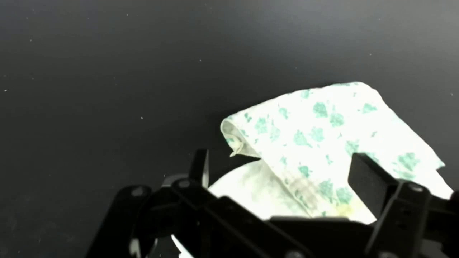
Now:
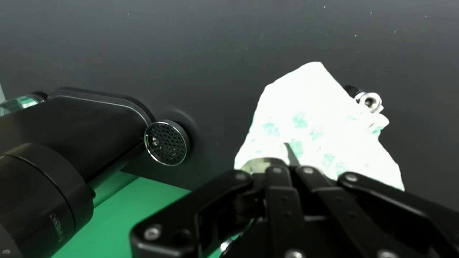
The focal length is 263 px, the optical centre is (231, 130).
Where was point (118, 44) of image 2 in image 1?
out of view
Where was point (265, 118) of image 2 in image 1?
moved
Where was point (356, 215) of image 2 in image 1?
on the gripper
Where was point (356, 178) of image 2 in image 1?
on the gripper
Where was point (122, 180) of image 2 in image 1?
out of view
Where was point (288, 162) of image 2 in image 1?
moved
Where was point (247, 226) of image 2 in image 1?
on the gripper
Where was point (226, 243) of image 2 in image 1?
moved
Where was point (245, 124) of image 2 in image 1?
out of view
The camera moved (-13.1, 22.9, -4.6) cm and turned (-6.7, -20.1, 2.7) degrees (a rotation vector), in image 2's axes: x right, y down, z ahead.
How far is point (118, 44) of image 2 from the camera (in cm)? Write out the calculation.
Match in image 1: out of view, so can't triangulate
Estimated depth ≈ 47.1 cm
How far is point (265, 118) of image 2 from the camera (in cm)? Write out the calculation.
Match in image 1: it moved, so can't triangulate
Estimated depth ≈ 16.6 cm
